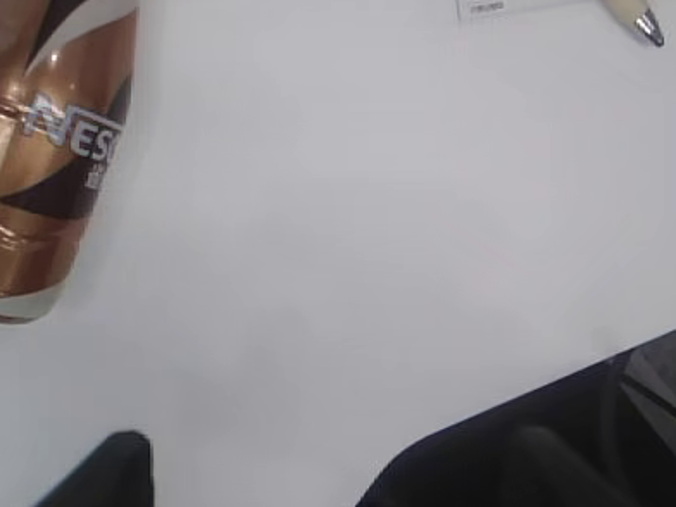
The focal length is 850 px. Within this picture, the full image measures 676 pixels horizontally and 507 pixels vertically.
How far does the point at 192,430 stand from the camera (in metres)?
0.322

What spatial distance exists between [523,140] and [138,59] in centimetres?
14.8

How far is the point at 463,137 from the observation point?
0.326 meters

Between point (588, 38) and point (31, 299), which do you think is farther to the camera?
point (588, 38)

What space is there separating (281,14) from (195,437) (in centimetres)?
16.0

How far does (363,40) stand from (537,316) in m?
0.132

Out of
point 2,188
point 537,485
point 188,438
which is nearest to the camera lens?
point 537,485

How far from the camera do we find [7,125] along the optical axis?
0.237 m

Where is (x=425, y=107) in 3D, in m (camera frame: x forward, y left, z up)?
(0.320, -0.033, 0.055)

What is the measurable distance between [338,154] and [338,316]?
63mm

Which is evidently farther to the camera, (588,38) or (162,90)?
(588,38)

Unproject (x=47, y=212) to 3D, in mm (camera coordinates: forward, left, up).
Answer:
(248, 85, 12)

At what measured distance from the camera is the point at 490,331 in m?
0.345

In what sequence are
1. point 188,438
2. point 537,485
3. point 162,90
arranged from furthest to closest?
1. point 188,438
2. point 162,90
3. point 537,485

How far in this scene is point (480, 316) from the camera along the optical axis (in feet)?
1.125

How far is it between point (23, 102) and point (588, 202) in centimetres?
21.8

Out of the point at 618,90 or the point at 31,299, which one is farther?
the point at 618,90

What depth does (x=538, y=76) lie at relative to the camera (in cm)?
32.9

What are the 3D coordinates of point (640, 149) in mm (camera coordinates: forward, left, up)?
(345, -121, 42)

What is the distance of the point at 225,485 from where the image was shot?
330 millimetres

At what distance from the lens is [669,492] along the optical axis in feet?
1.946

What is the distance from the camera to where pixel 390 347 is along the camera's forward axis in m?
0.336

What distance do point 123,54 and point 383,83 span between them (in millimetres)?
100
